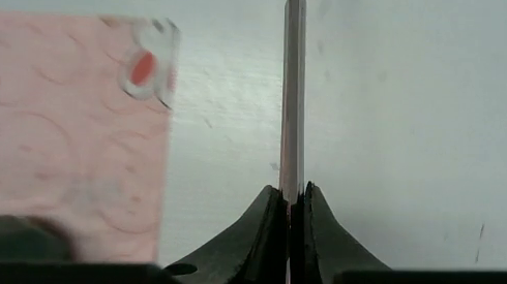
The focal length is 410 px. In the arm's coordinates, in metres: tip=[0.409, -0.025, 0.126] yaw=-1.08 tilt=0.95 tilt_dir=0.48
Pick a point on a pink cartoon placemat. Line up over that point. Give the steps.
Pink cartoon placemat: at (76, 89)
Where the gripper would land: (296, 188)
Gap right in the image ≈ -0.143 m
Gap up in the image ≈ 0.063 m
Image right, in the arm's axes = (cos(yaw), sin(yaw)) = (cos(-1.08), sin(-1.08)) = (0.471, -0.882)
Image up, in the arm's axes = (-sin(yaw), cos(yaw)) = (0.882, 0.471)
Move = gap right × image right + gap up × image up = -0.143 × (0.471, -0.882) + 0.063 × (0.882, 0.471) = (-0.012, 0.156) m
Target = tip + move = (0.409, -0.025) + (-0.012, 0.156) = (0.397, 0.131) m
Length of the move = √((-0.012)² + 0.156²) = 0.156 m
Already lined up (within 0.02 m)? 0.156 ≥ 0.02, so no
